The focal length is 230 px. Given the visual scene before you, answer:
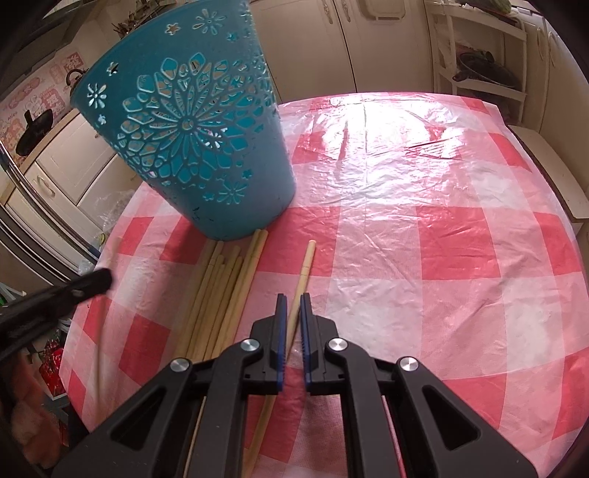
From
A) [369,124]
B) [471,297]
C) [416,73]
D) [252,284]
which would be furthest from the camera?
[416,73]

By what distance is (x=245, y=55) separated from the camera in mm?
85

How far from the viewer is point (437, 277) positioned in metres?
0.112

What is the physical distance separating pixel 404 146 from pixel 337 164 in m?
0.069

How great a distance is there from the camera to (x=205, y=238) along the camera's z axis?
18.9 centimetres

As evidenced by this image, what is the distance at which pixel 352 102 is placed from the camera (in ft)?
0.824

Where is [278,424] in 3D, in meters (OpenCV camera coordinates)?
(-0.009, 0.095, 0.093)

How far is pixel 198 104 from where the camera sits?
86mm

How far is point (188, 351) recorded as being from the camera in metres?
0.132

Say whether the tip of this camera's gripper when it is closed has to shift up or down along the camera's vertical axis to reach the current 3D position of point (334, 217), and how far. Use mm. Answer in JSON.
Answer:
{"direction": "up", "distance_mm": 57}

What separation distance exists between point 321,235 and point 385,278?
0.172 feet

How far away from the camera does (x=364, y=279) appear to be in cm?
12.7

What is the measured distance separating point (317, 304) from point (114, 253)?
267 millimetres

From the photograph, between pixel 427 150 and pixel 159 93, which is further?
pixel 427 150

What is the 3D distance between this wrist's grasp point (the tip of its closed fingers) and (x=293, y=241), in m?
0.049

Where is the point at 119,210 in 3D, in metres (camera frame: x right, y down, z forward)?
(-0.799, -0.162, 0.794)

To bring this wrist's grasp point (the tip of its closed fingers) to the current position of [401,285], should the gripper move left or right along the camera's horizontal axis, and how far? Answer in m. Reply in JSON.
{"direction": "right", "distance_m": 0.059}

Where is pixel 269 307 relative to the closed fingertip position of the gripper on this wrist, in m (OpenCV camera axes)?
(-0.016, 0.001, 0.006)

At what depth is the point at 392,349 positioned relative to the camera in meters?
0.100

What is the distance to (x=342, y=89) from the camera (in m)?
0.843

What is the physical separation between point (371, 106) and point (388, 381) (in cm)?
28.8

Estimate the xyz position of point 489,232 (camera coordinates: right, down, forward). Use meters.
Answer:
(0.132, -0.010, 0.111)

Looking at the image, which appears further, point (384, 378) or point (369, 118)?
point (369, 118)

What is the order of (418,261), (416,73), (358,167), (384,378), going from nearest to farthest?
1. (384,378)
2. (418,261)
3. (358,167)
4. (416,73)

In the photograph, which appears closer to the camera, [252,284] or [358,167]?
[252,284]

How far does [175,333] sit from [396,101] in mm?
343

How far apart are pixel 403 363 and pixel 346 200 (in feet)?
0.408
